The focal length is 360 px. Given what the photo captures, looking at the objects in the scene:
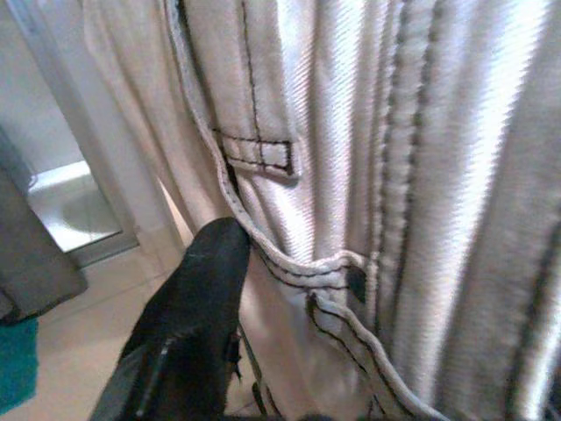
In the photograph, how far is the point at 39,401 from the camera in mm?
890

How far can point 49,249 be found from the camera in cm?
95.7

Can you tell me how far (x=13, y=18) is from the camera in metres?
0.876

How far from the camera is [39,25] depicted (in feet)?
2.887

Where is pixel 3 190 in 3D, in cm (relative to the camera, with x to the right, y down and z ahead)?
(-68.1, -5.2, 85.7)

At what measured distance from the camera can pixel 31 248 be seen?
3.039 feet

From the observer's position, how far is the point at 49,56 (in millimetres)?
922

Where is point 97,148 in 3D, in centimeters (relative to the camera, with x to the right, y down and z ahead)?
(-54.6, -18.5, 103.5)

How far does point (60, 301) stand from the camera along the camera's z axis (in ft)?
3.329

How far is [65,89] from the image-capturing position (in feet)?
3.165

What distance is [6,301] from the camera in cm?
94.0
